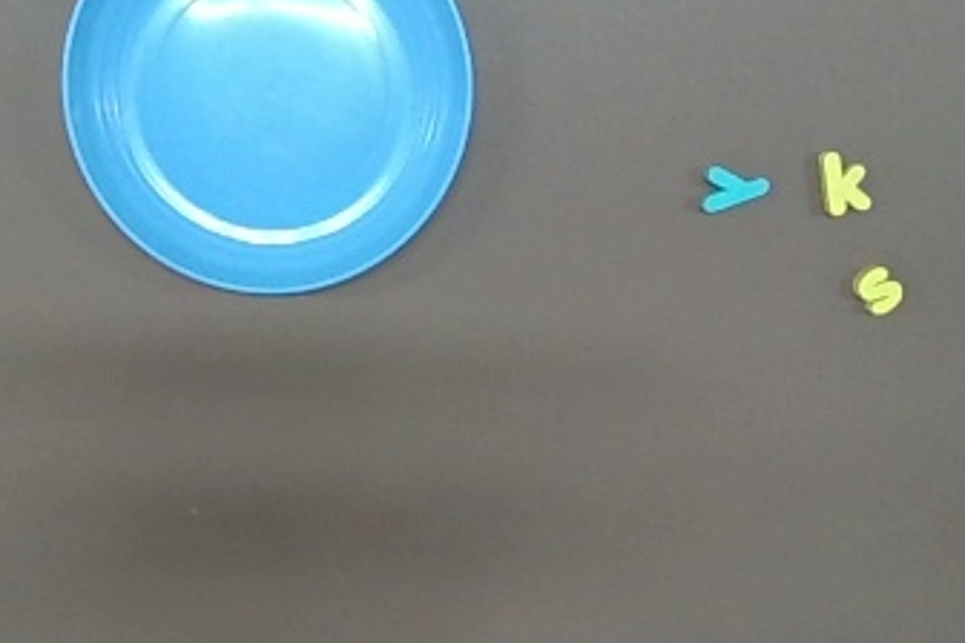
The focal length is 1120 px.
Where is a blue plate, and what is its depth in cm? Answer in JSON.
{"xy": [265, 55], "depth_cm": 55.1}
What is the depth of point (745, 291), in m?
0.589
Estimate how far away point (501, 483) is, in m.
0.608
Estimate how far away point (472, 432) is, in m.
0.602
